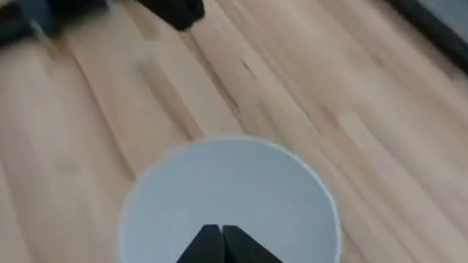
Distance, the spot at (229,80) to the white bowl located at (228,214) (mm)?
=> 251 mm
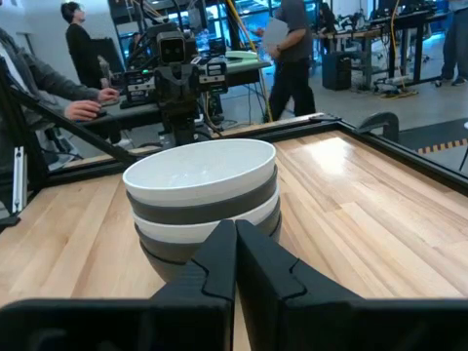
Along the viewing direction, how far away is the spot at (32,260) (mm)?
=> 446 mm
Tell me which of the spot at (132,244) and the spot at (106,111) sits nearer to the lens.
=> the spot at (132,244)
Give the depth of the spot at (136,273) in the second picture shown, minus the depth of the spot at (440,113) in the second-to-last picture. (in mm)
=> -103 mm
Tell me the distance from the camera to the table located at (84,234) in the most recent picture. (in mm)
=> 501 mm
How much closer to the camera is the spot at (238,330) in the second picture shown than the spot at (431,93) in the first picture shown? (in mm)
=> 215 mm
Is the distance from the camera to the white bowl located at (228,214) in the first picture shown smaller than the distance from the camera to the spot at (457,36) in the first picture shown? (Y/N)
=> Y
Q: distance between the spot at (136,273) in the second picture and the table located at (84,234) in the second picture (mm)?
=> 169 mm
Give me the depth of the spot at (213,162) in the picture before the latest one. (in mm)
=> 320 mm
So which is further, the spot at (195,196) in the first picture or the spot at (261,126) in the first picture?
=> the spot at (261,126) in the first picture
